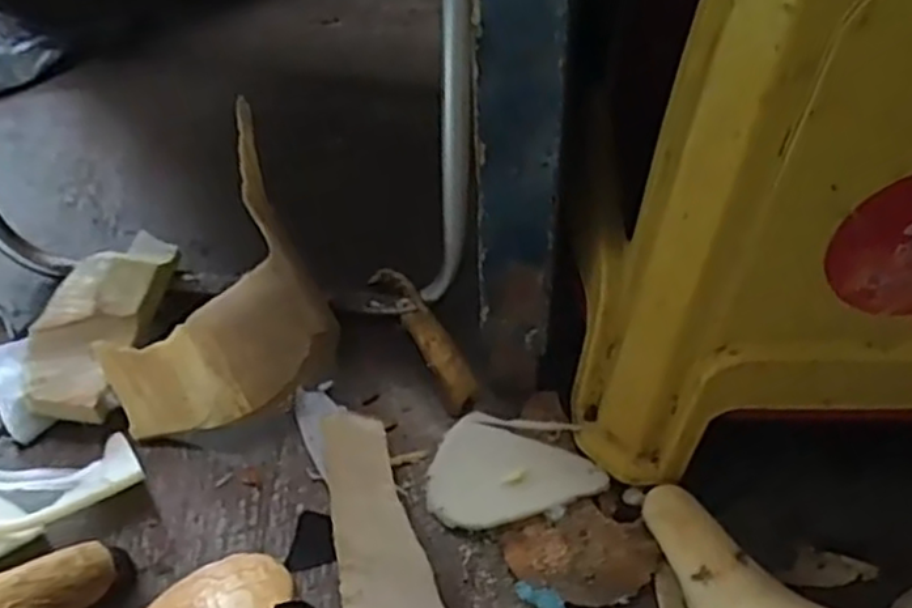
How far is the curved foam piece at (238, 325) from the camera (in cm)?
73.0
